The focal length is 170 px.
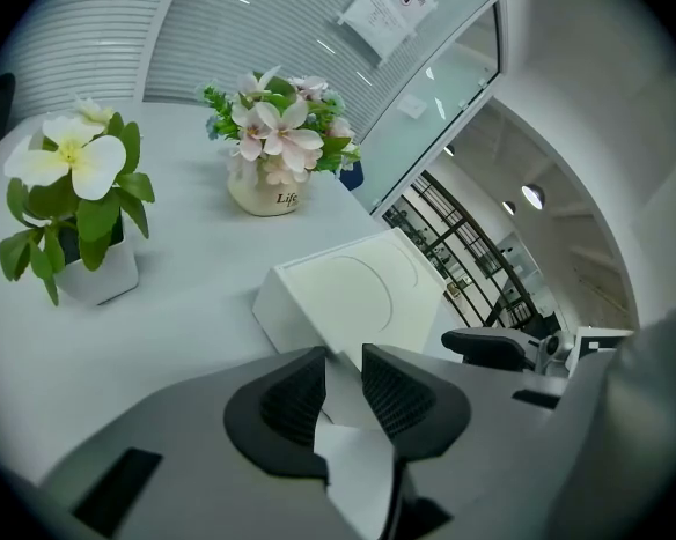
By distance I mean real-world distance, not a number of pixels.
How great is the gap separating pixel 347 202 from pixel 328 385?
420 mm

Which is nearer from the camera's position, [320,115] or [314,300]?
[314,300]

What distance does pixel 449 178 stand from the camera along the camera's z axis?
3651mm

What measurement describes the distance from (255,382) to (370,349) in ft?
0.217

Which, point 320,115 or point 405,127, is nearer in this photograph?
point 320,115

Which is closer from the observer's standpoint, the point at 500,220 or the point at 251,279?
the point at 251,279

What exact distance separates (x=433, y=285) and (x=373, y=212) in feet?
6.544

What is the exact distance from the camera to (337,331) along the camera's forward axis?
12.4cm

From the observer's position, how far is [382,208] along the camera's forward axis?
2040 millimetres

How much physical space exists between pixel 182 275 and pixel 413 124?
2.245m

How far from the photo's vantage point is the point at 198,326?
0.126 meters

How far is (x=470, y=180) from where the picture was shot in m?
3.425

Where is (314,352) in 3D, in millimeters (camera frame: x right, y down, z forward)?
(-15, 51, 104)

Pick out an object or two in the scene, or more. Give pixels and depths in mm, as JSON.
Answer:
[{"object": "box", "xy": [355, 300], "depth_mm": 154}]

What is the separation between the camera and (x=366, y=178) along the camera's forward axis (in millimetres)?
1982

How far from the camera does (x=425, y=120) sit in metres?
1.352

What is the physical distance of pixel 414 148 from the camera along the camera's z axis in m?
1.542

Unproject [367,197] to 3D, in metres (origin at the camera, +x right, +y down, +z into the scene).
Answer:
(0.368, -0.916, 2.067)
